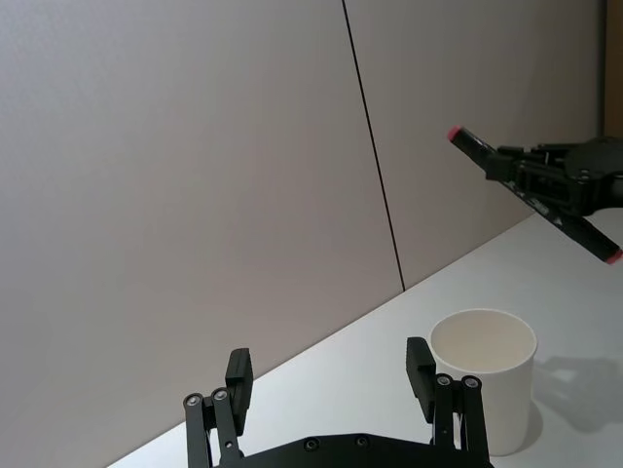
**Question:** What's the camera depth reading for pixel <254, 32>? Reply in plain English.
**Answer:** Close to 45.3 centimeters.

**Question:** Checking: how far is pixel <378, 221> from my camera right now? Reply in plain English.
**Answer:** Close to 58.9 centimeters.

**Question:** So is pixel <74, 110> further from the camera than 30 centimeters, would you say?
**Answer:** yes

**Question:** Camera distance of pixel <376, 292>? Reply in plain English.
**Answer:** Approximately 61.3 centimeters.

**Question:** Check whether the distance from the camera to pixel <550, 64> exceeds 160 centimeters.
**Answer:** no

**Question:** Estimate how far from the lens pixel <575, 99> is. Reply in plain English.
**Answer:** It's 76.5 centimeters away.

